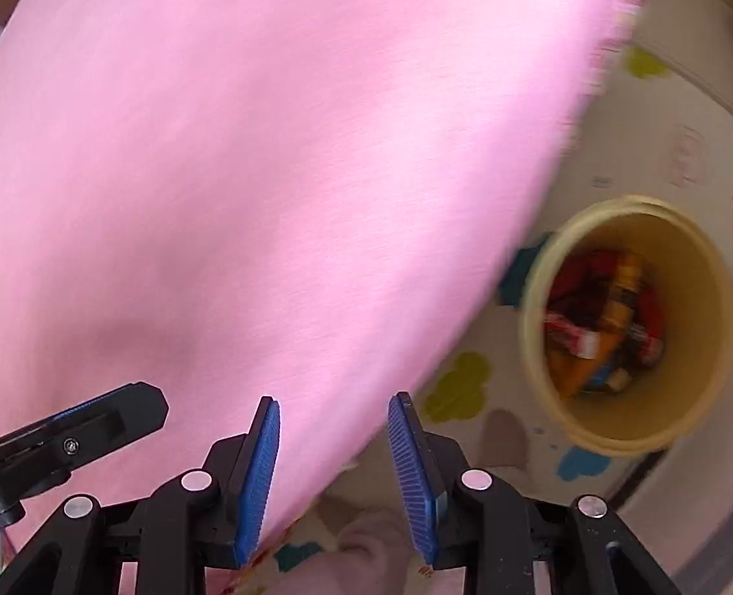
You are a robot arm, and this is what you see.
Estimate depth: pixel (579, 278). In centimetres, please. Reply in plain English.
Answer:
Looks like 58.5 cm.
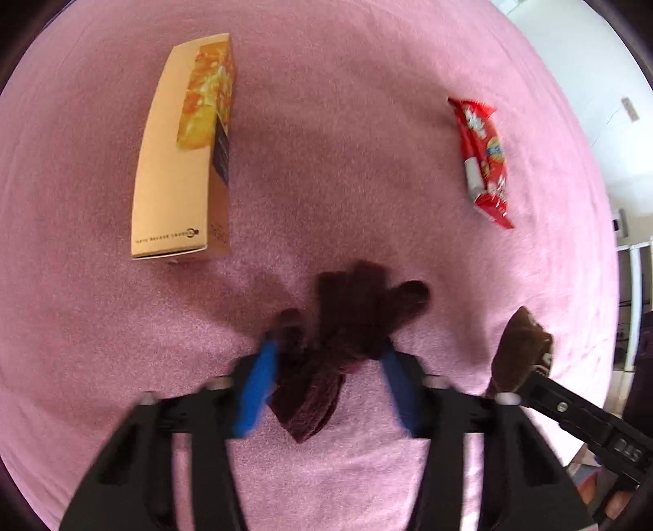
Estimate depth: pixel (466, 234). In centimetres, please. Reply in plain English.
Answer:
Looks like 14.3 cm.
